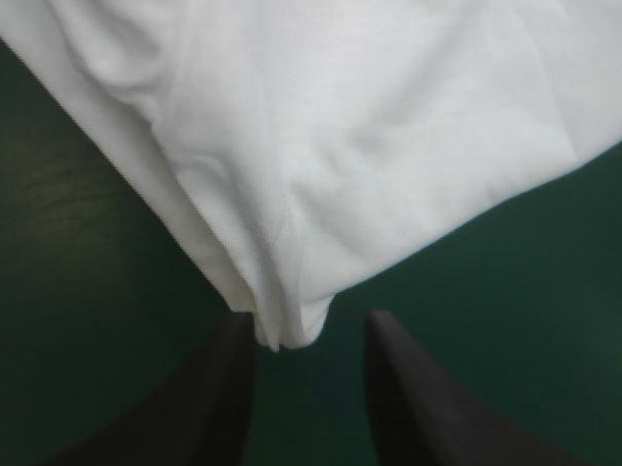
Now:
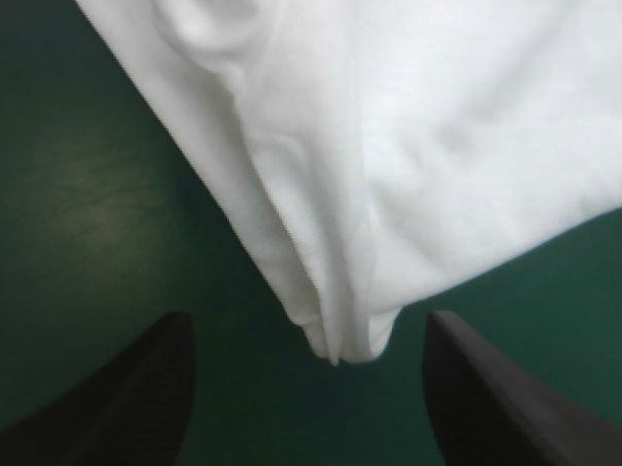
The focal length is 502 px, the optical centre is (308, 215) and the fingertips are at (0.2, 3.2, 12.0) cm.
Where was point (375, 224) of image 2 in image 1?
[300, 224]
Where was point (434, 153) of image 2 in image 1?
[349, 156]
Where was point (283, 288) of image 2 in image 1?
[223, 285]
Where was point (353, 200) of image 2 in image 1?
[273, 208]
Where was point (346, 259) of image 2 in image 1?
[273, 260]
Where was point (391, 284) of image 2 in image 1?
[320, 275]
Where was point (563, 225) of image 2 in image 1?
[472, 212]
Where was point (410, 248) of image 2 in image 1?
[336, 243]
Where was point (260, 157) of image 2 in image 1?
[182, 175]
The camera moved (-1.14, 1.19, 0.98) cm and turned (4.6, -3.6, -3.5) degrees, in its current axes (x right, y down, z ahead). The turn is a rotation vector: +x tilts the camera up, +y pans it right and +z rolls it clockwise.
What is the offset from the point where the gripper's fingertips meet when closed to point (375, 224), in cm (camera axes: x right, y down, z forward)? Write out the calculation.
In image 1: (300, 224)
Lens distortion: small
With the camera's turn undone = (300, 224) rotated by (-4.6, 3.6, 3.5) degrees = (330, 265)
Disparity in x = 330 - 375 = -45 px
Pixels from centre = 330 - 308 = 22 px
Depth = (focal length * move right - pixels from centre * move ahead) / disparity = (502 * (-1.14) - 22 * 0.98) / (-45) = (-572.28 - 21.56) / (-45) = -593.84 / (-45) = 13.2 cm
Right of the camera = (x - centre x) * depth / focal length = (375 - 308) * 13.2 / 502 = 1.8 cm
Down from the camera = (y - centre y) * depth / focal length = (224 - 215) * 13.2 / 502 = 0.2 cm
From the fingertips = (right, down, depth) - fingertips = (1.8, 0.2, 13.2) - (0.2, 3.2, 12.0) = (1.6, -3.0, 1.2) cm
Is that point where the fingertips would close? no
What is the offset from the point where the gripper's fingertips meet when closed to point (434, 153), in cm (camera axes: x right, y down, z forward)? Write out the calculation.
In image 1: (349, 156)
Lens distortion: small
With the camera's turn undone = (349, 156) rotated by (-4.6, 3.6, 3.5) degrees = (383, 200)
Disparity in x = 383 - 434 = -51 px
Pixels from centre = 383 - 308 = 75 px
Depth = (focal length * move right - pixels from centre * move ahead) / disparity = (502 * (-1.14) - 75 * 0.98) / (-51) = (-572.28 - 73.5) / (-51) = -645.78 / (-51) = 12.7 cm
Right of the camera = (x - centre x) * depth / focal length = (434 - 308) * 12.7 / 502 = 3.2 cm
Down from the camera = (y - centre y) * depth / focal length = (153 - 215) * 12.7 / 502 = -1.6 cm
From the fingertips = (right, down, depth) - fingertips = (3.2, -1.6, 12.7) - (0.2, 3.2, 12.0) = (3.0, -4.8, 0.7) cm
Is that point where the fingertips would close? no
